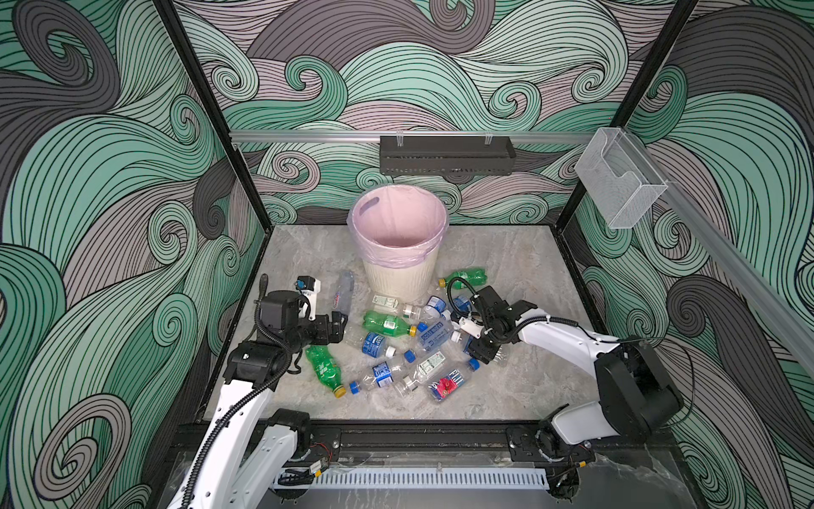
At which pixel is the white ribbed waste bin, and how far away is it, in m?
(395, 285), 0.918 m
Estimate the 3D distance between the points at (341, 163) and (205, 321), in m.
0.647
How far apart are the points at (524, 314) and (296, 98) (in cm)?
82.0
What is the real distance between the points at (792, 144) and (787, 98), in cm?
8.5
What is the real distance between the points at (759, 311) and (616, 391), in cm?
36.7
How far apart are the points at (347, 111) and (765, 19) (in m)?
0.911
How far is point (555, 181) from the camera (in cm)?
112.8
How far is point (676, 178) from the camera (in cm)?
75.3
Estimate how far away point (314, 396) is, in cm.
82.8
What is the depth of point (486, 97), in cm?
89.1
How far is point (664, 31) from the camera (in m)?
0.753
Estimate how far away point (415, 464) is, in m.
0.728
